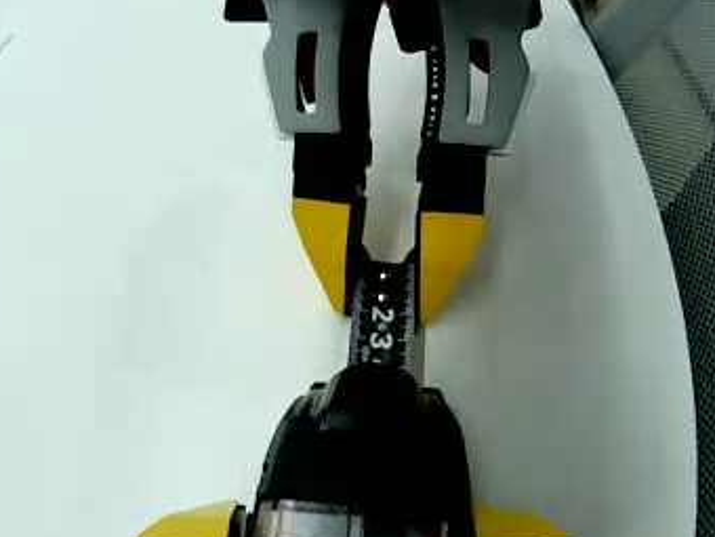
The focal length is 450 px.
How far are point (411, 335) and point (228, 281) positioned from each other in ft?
0.271

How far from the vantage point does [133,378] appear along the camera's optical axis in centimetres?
17.0

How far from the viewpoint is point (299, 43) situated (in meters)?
0.136

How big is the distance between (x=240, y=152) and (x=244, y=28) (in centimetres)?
13.2

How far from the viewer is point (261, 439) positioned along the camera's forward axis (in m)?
0.157

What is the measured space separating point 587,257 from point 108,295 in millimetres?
224

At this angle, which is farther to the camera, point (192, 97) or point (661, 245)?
point (192, 97)

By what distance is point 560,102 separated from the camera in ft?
0.763

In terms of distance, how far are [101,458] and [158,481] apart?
0.030m

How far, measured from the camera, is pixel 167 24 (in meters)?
0.306

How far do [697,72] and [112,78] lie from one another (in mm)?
416

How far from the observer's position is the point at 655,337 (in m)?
0.163

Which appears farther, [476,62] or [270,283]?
[270,283]

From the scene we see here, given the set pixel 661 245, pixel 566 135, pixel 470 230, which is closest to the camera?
pixel 470 230

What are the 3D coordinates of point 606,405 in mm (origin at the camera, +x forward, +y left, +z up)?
(152, -100, -54)

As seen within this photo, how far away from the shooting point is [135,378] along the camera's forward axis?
17.0 cm

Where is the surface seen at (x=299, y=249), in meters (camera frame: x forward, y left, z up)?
(0.194, 0.025, 0.008)

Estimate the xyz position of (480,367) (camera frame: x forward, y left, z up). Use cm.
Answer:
(16.4, -4.7, -3.8)

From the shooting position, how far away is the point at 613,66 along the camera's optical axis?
285mm

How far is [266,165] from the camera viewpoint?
218 millimetres

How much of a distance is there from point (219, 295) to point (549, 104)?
0.680 ft

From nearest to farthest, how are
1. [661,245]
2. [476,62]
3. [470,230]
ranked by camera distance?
[476,62]
[470,230]
[661,245]
